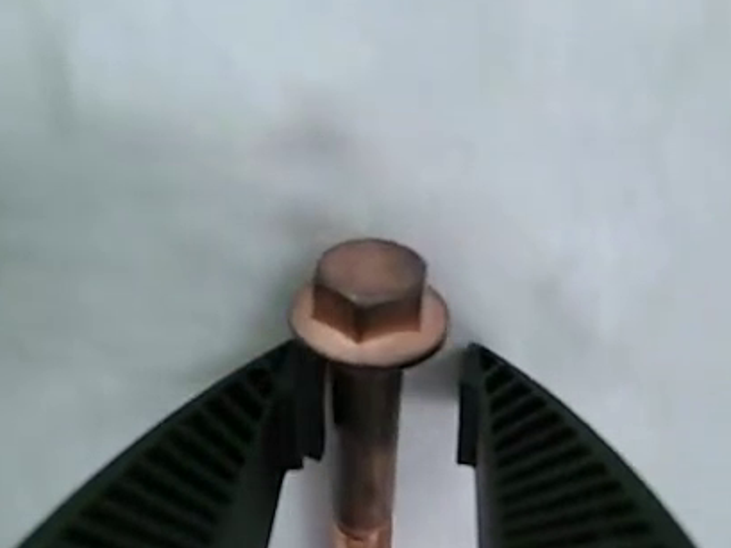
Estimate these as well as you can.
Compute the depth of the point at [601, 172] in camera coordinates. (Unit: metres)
0.11 m
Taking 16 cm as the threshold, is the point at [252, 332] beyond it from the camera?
no
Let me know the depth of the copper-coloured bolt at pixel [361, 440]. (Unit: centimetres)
12 cm
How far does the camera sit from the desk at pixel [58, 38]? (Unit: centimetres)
10 cm
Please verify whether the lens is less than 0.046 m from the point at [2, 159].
no
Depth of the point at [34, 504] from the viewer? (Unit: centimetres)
14 cm
